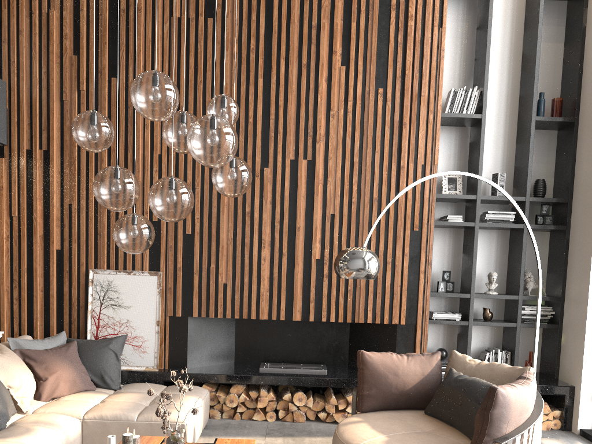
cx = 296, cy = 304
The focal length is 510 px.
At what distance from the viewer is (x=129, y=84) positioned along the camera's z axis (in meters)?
4.96

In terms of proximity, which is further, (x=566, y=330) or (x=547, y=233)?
(x=547, y=233)

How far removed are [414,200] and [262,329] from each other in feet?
6.95

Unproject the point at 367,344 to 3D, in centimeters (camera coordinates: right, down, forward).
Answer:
(78, 44, 547)

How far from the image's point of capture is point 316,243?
200 inches

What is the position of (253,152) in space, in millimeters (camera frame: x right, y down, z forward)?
(-423, -1508, 5039)

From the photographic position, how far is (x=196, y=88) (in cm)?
498

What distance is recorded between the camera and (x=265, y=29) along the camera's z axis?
4.94 metres

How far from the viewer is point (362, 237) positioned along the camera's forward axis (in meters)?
5.10

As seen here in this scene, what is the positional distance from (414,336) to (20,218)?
13.7 feet

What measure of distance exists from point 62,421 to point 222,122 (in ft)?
8.50

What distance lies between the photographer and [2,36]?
4937mm

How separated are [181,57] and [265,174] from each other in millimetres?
1382

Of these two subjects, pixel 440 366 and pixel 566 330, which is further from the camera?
pixel 566 330

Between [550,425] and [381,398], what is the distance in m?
2.17

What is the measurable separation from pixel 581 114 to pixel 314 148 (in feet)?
8.97

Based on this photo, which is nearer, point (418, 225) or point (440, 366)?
point (440, 366)

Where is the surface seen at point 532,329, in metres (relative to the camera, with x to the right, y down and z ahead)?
(2.66, 0.28, 5.68)

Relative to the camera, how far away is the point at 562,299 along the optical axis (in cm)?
532

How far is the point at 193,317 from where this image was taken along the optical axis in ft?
17.2

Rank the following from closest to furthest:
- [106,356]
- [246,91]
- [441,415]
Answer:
[441,415]
[106,356]
[246,91]

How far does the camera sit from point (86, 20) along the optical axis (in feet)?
16.2

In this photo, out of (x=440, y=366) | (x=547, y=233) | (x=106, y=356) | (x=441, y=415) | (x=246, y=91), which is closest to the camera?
(x=441, y=415)
